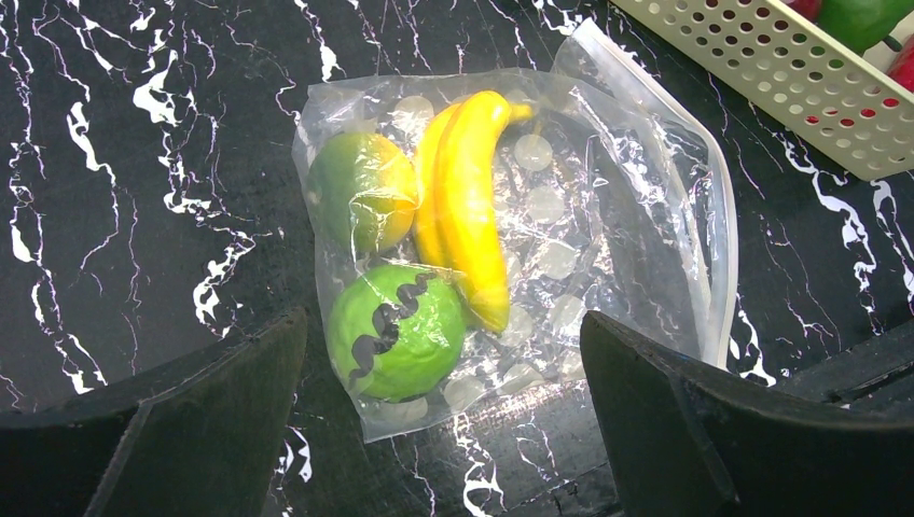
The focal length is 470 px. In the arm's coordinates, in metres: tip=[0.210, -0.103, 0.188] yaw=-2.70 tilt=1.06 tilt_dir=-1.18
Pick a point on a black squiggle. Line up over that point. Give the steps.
Black squiggle: at (370, 345)
Going straight down, the gripper lands at: (423, 329)
Error right in the image ≈ -0.028 m
Error up in the image ≈ -0.009 m
Image right, in the arm's axes = (cos(yaw), sin(yaw)) = (cos(-2.70), sin(-2.70)) = (-0.904, -0.427)
Image up, in the arm's axes = (-sin(yaw), cos(yaw)) = (0.427, -0.904)
Move = error right × image right + error up × image up = -0.028 × (-0.904, -0.427) + (-0.009) × (0.427, -0.904) = (0.021, 0.020) m
Goal = tip + move = (0.210, -0.103) + (0.021, 0.020) = (0.231, -0.083) m
Length of the move = √(0.021² + 0.020²) = 0.029 m
Lined up before the move (within 0.02 m)? 0.029 ≥ 0.02, so no
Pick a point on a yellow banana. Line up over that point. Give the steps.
Yellow banana: at (484, 115)
Going straight down, the gripper lands at: (423, 329)
Error right in the image ≈ 0.036 m
Error up in the image ≈ 0.131 m
Image right, in the arm's axes = (cos(yaw), sin(yaw)) = (cos(-2.70), sin(-2.70)) = (-0.904, -0.427)
Image up, in the arm's axes = (-sin(yaw), cos(yaw)) = (0.427, -0.904)
Move = error right × image right + error up × image up = 0.036 × (-0.904, -0.427) + 0.131 × (0.427, -0.904) = (0.023, -0.134) m
Goal = tip + move = (0.210, -0.103) + (0.023, -0.134) = (0.233, -0.237) m
Length of the move = √(0.023² + (-0.134)²) = 0.136 m
Lined up before the move (within 0.02 m)? 0.136 ≥ 0.02, so no
